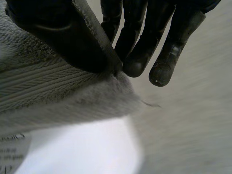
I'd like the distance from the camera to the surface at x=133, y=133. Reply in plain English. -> The surface at x=133, y=133 is at a depth of 67.0 cm.
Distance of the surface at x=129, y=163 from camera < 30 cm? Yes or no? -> No.
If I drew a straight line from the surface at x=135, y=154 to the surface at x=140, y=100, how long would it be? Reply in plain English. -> Taking depth into account, the surface at x=135, y=154 and the surface at x=140, y=100 are 25.8 cm apart.
